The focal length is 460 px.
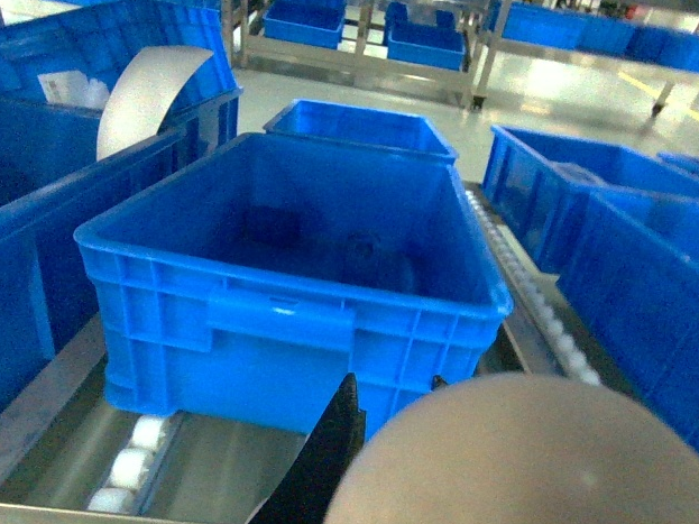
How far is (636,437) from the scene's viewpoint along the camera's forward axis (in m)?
0.068

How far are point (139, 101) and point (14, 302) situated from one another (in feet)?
1.202

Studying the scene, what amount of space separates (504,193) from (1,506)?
97.6 centimetres

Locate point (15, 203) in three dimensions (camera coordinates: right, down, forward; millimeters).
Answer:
(-258, -45, 353)

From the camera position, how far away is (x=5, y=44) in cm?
65.4

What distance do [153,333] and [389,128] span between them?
0.823m

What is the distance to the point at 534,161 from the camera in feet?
2.780

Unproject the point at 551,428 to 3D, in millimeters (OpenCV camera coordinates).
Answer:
(31, 26, 69)

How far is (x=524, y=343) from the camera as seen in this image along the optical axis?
0.546 m

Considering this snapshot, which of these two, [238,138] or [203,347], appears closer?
[203,347]

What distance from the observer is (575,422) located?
0.070m

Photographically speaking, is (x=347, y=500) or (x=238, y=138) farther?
(x=238, y=138)

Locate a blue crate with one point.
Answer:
[292, 273]

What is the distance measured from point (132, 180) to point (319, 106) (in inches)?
23.89

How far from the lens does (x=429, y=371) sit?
1.119ft

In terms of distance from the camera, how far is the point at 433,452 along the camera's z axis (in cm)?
6.9

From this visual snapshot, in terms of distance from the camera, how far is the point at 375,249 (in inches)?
28.66

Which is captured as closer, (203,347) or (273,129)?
(203,347)
